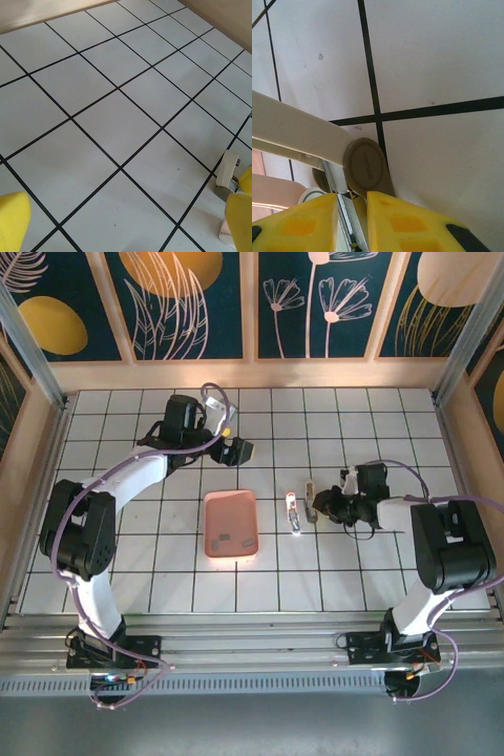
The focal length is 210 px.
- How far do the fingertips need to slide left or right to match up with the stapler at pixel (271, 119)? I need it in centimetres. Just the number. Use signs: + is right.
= -2.8
